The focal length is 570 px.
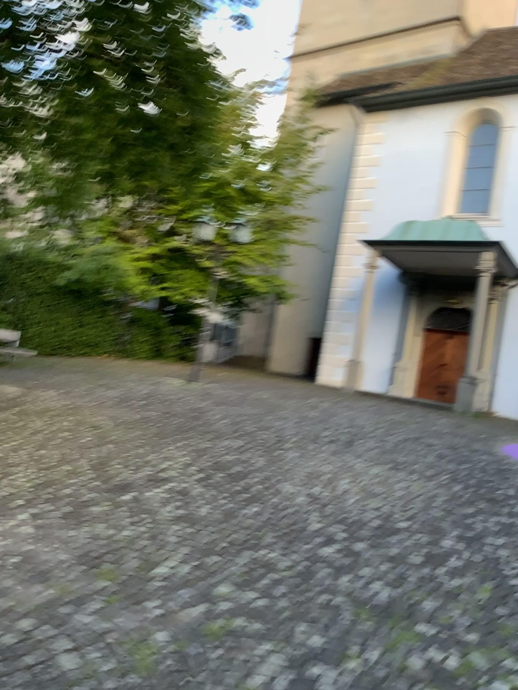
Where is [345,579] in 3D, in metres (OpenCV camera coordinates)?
(0.48, 1.34, 3.16)

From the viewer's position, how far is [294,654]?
2.38m

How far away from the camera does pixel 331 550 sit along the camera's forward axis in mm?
3604

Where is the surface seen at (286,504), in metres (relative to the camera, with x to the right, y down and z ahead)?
(0.22, 1.32, 4.53)

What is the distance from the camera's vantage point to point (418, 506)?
4.79 m

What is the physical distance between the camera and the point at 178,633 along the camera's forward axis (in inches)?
96.0

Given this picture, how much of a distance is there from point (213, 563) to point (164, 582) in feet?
1.22

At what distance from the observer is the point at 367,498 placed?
490 cm

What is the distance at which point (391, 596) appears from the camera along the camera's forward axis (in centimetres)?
301

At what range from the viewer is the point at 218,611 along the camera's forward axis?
8.73 feet

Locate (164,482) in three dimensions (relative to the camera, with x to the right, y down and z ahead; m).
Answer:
(-0.78, 1.21, 4.76)

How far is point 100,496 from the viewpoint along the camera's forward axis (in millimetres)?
4211

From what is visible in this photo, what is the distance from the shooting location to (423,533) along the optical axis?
13.4 ft

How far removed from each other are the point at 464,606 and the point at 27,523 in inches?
102
